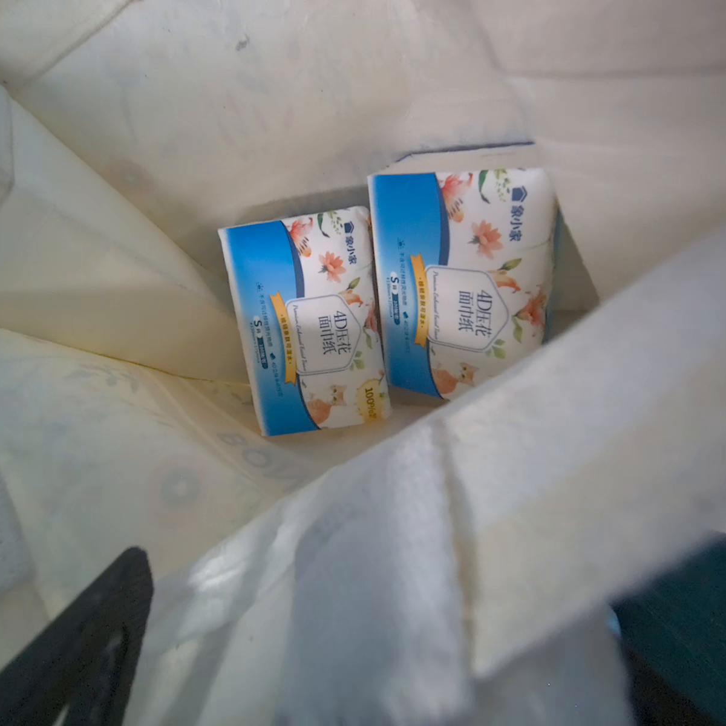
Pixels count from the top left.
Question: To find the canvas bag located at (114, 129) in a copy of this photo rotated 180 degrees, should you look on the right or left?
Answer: right

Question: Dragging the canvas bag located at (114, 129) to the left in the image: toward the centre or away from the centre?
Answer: away from the centre

